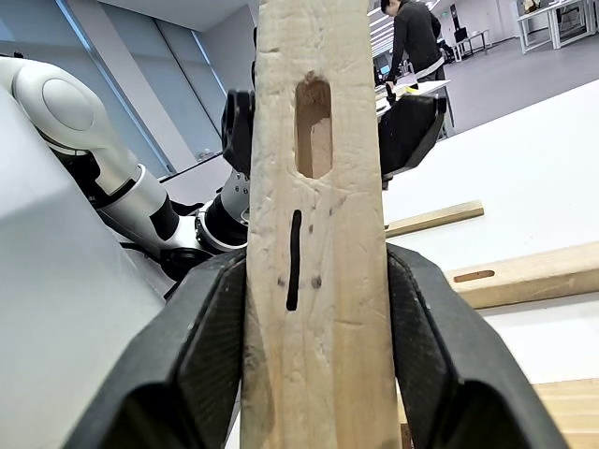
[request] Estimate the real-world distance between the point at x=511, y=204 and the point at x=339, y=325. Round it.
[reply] 36 cm
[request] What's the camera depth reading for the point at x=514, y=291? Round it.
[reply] 21 cm
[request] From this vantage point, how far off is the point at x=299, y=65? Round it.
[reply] 9 cm
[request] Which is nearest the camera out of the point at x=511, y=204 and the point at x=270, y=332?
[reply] the point at x=270, y=332
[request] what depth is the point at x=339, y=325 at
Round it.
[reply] 8 cm
